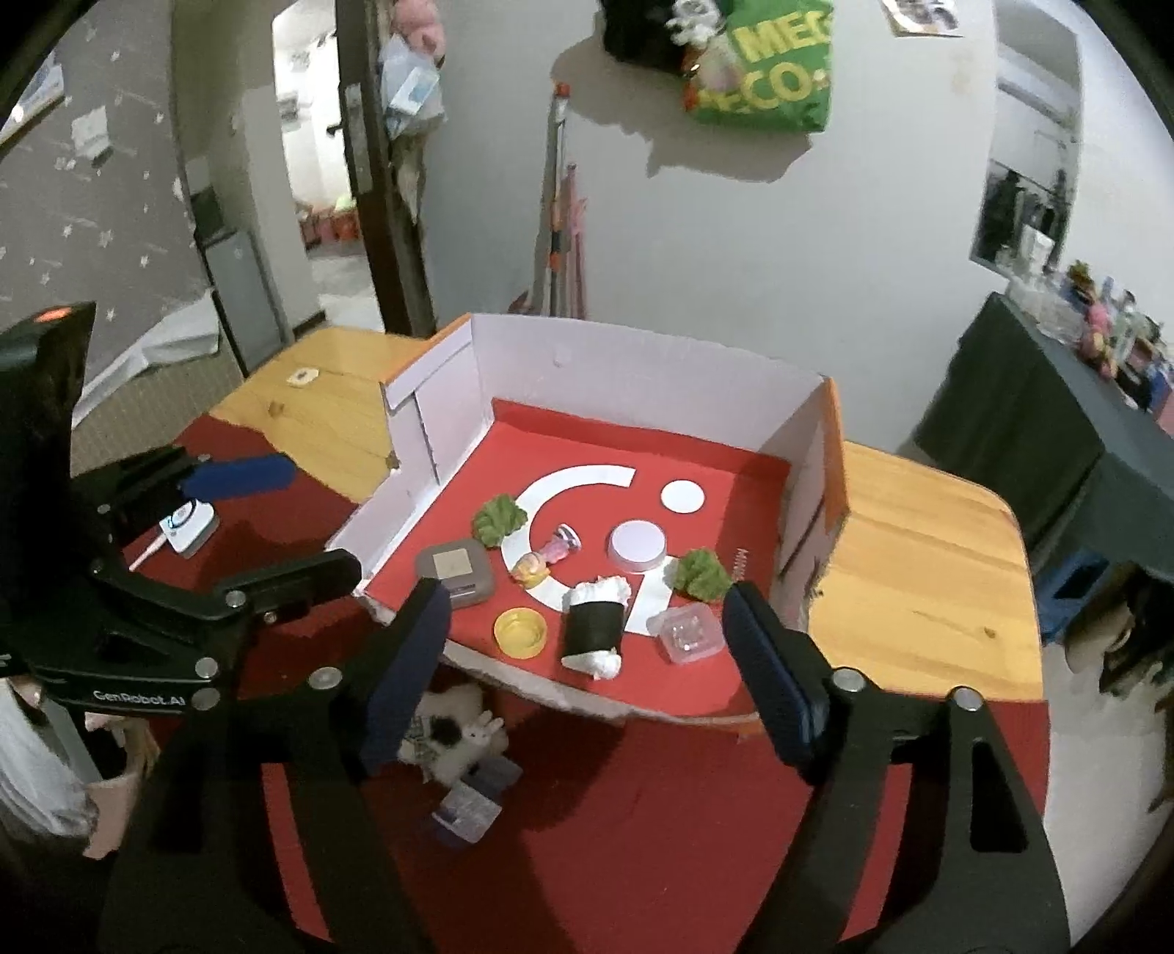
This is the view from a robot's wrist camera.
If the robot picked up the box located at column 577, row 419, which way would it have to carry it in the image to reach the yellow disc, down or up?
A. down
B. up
A

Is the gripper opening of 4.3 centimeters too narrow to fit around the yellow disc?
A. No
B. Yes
A

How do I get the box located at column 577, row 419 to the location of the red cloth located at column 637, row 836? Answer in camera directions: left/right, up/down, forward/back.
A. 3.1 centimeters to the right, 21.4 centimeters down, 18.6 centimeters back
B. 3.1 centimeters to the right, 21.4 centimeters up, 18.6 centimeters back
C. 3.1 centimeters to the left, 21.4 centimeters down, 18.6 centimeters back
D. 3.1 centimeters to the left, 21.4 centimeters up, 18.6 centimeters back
A

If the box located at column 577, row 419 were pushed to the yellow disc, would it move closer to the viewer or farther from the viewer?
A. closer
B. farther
A

